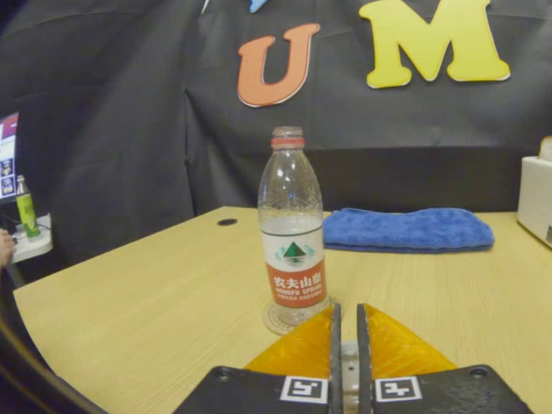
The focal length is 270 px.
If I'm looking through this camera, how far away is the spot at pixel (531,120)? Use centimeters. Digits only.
33.4
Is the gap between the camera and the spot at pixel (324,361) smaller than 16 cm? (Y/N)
Y
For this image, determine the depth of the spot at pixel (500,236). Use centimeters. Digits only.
36.8
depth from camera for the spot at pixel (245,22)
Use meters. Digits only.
0.835
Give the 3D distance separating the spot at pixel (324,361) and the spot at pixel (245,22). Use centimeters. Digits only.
118.3
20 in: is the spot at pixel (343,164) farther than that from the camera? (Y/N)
Y
